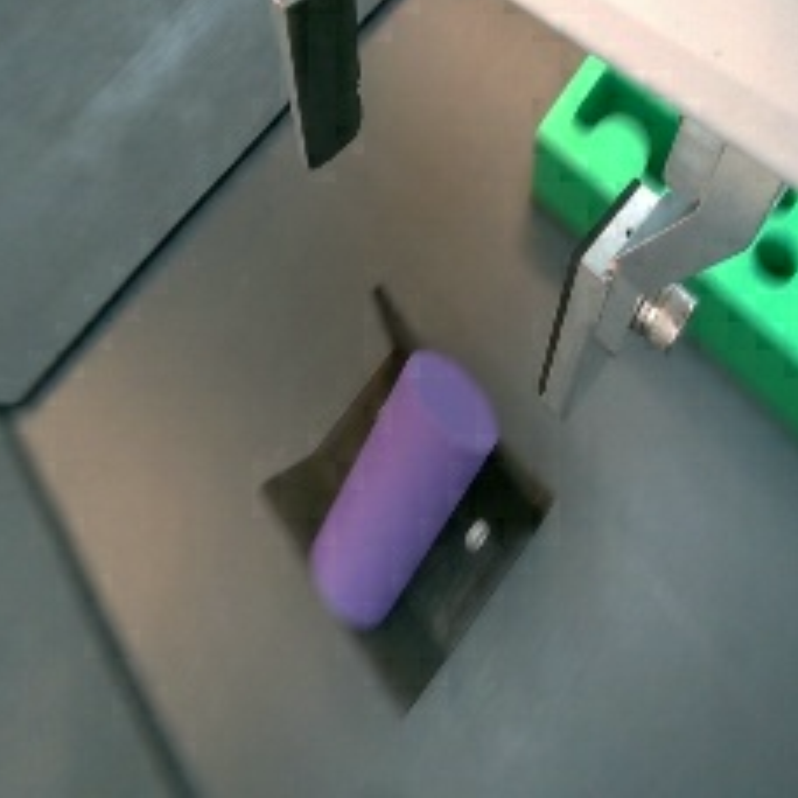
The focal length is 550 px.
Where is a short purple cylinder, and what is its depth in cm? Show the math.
Pixel: (435, 428)
Edges: (354, 467), (446, 517)
Span in the image = sqrt((446 - 354)^2 + (517 - 467)^2) = 105 px
True span ≈ 4.7 cm
Distance = focal length * true span / span in the image = 550 * 4.7 / 105 = 24.6 cm
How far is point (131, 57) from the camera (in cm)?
36.7
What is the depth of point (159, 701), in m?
0.320
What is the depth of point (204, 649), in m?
0.324
